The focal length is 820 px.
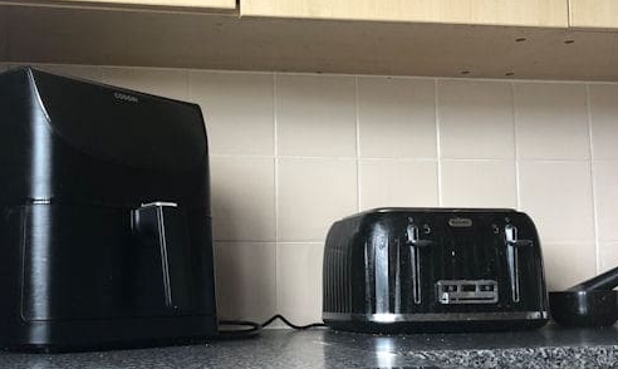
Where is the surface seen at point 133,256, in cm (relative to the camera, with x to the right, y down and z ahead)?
(-19, 8, 89)

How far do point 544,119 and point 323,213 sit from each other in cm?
44

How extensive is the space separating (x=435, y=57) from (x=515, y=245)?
1.14 ft

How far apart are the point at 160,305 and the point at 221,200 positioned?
16.1 inches

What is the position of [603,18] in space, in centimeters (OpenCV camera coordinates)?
(41, -23, 117)

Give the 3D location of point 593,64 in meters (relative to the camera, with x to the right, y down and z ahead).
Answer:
(0.47, -0.20, 1.39)

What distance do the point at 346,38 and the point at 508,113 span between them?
42 centimetres

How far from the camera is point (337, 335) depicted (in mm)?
1145

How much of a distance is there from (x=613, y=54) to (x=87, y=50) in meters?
0.82

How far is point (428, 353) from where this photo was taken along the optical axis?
827 millimetres

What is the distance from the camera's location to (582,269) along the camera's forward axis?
1455 millimetres

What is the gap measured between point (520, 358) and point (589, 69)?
723 mm

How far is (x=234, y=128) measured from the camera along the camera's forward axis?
1327mm

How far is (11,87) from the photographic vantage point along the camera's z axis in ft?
2.85

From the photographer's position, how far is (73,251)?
0.84 metres

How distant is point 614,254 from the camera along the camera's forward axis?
1.47m

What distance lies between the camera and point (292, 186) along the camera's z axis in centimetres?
135

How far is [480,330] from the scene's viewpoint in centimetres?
109

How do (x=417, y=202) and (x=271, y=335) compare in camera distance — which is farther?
(x=417, y=202)

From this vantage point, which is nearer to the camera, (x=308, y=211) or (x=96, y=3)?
(x=96, y=3)

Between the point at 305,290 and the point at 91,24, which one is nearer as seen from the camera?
the point at 91,24

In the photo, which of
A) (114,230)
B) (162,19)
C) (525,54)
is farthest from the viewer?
(525,54)

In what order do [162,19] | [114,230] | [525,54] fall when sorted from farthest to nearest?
[525,54] > [162,19] > [114,230]
